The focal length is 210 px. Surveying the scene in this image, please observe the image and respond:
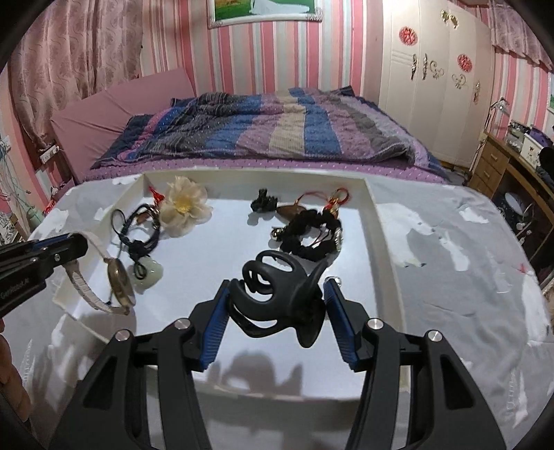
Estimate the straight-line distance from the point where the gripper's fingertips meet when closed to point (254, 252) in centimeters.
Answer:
8.9

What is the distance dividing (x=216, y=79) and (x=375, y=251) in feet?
9.455

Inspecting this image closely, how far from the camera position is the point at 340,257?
0.207 metres

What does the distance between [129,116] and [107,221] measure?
5.841 feet

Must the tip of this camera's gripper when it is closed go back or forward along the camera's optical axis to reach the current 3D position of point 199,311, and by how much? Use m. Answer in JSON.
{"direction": "back", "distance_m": 0.047}

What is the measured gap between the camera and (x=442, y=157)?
6.297 ft

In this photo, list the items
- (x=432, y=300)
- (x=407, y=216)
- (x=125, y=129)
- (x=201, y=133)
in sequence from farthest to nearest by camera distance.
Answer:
(x=125, y=129)
(x=201, y=133)
(x=407, y=216)
(x=432, y=300)

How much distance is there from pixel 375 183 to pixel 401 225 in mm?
92

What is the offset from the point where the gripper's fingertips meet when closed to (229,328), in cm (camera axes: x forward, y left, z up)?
(2.8, 4.0, -4.6)

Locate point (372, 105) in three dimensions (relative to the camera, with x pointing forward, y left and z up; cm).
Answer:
(165.5, -91.3, 116.7)

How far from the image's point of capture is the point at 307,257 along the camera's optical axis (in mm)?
199

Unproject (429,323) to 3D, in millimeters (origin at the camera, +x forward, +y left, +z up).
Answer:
(147, -142, -89)

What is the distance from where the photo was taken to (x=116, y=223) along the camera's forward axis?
0.763 ft

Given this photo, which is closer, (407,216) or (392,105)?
(407,216)

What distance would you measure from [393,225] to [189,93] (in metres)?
2.901

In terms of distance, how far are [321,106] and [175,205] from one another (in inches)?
62.91

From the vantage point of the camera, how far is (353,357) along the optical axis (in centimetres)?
6.2

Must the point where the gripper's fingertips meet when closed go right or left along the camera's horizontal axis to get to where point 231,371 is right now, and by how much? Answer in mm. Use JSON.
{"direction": "left", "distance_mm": 36}

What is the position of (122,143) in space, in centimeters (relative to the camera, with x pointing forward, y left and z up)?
(112.6, 109.2, 59.0)

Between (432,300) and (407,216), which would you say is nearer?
(432,300)

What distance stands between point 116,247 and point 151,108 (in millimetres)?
2067

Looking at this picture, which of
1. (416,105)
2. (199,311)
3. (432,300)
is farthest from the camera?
(416,105)

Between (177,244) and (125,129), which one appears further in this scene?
(125,129)

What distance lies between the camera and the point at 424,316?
0.153 meters

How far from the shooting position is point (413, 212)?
25.2 cm

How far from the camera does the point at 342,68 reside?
194.0 cm

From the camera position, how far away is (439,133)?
1.727 meters
